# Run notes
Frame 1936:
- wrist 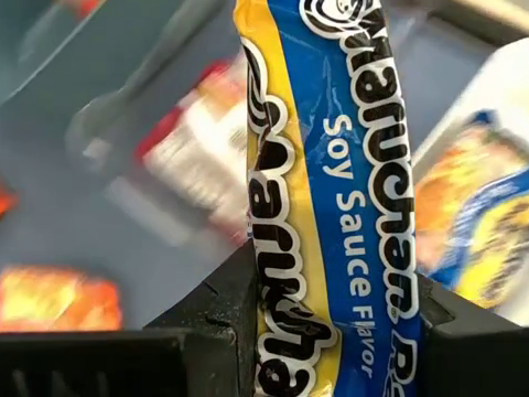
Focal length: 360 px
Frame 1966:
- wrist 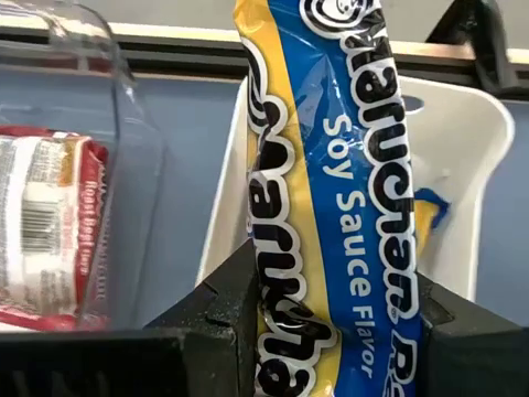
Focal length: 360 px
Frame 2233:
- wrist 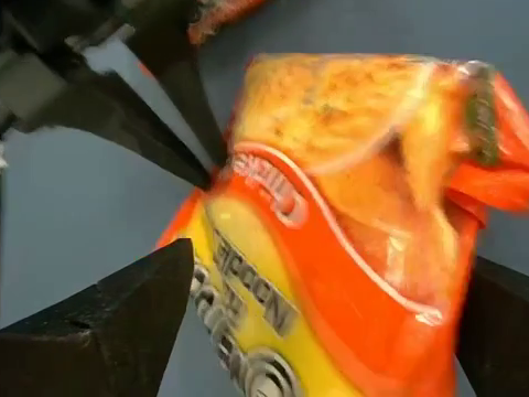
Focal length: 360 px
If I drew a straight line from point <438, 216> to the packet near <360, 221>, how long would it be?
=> 1.7 cm
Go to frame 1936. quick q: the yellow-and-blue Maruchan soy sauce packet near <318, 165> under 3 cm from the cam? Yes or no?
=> no
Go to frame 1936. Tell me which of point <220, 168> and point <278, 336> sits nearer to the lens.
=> point <278, 336>
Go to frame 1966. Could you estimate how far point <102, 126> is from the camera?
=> 27.3 cm
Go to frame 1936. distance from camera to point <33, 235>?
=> 38.9 cm
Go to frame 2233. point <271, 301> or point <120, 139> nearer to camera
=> point <271, 301>
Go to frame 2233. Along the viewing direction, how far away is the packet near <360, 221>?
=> 8.5 cm
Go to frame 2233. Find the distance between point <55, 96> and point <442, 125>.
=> 12.4 cm
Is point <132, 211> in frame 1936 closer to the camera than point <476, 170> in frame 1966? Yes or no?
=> no
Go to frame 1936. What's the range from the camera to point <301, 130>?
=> 6.9 cm
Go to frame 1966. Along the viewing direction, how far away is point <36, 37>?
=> 27.2 cm
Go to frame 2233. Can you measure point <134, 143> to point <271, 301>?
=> 9.2 cm
